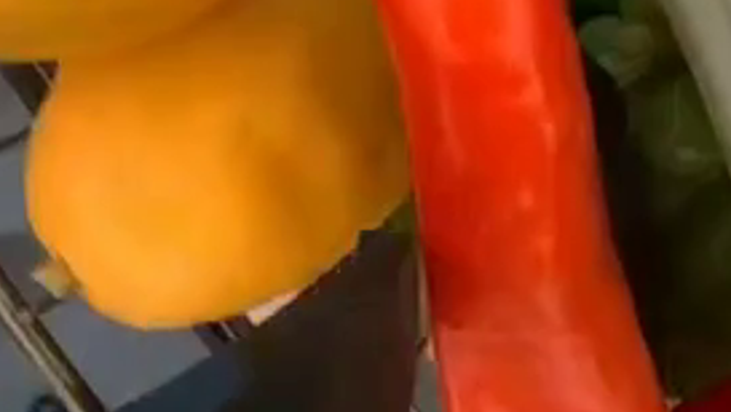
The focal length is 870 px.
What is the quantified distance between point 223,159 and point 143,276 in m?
0.021

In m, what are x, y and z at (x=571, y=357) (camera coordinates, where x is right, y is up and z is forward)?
(0.024, -0.017, 0.099)

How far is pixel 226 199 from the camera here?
133mm

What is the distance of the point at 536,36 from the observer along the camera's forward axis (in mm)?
93

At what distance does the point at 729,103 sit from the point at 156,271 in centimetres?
8.5

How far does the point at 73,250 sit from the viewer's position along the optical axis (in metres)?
0.140

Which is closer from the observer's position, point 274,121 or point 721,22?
point 721,22

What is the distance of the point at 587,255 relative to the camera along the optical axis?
0.319ft

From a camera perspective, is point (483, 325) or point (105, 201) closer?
point (483, 325)

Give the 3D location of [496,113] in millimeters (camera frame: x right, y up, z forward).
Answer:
(15, 10, 95)

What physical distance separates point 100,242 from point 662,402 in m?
0.083

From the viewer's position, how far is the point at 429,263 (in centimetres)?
10.4

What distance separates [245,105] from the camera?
0.132m

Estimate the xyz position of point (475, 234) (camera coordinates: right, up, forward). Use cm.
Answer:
(1.3, -0.3, 9.9)

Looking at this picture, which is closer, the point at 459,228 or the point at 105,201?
the point at 459,228

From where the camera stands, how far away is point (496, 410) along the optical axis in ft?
0.337

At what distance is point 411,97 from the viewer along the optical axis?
9.9cm

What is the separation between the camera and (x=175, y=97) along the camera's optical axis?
132mm

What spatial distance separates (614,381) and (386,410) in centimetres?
2.8
